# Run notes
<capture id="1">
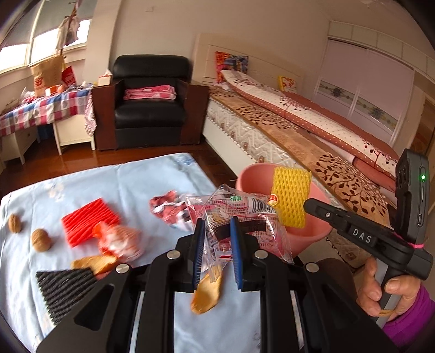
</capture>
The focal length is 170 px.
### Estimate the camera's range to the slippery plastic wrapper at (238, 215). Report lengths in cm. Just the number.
12.6

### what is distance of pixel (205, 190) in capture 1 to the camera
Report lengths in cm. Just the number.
32.3

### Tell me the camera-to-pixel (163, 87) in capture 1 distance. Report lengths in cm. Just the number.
138.3

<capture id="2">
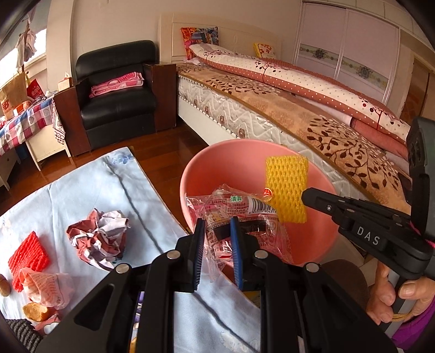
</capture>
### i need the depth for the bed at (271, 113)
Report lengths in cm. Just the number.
53.8

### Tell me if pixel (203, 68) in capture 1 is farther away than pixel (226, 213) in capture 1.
Yep.

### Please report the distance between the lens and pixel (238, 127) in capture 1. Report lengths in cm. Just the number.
100.7

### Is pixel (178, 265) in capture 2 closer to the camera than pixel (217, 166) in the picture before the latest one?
Yep.

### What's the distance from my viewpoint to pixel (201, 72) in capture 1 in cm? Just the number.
160.7

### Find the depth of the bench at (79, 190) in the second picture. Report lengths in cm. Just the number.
20.2

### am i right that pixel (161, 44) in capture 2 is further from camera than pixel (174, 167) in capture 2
Yep.

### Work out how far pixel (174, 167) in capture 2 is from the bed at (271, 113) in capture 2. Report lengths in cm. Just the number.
67.8

